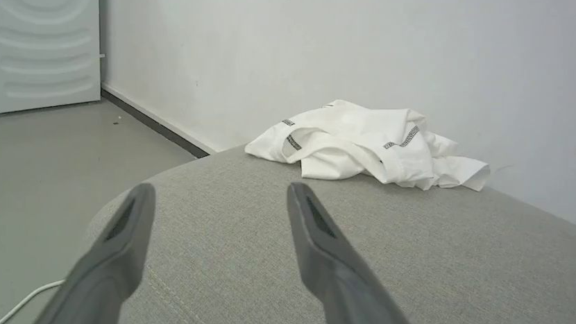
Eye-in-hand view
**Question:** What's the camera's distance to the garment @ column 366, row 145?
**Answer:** 44.6 centimeters

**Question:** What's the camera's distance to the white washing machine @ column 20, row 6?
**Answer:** 104.7 centimeters

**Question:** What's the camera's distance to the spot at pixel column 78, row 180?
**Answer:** 95.0 centimeters

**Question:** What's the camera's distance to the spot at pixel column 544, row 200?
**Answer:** 65.7 centimeters

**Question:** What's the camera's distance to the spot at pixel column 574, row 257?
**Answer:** 39.3 centimeters

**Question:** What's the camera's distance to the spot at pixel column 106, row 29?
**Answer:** 139.4 centimeters

